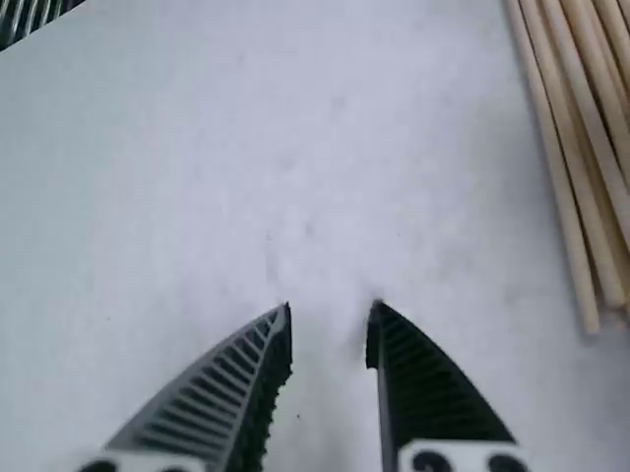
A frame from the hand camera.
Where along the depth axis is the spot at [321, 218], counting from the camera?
7.2 in
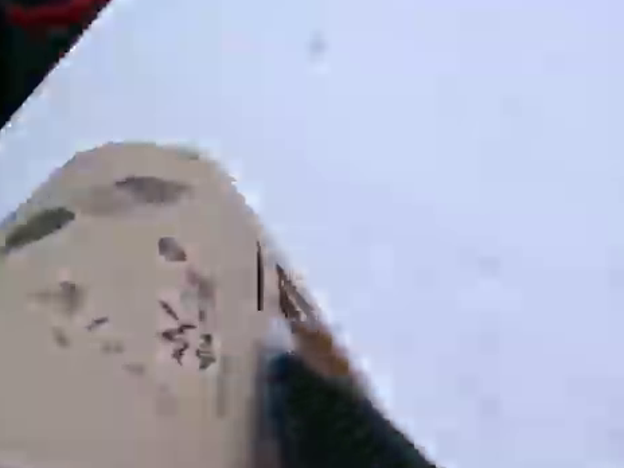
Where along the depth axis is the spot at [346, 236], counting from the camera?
11.7 in
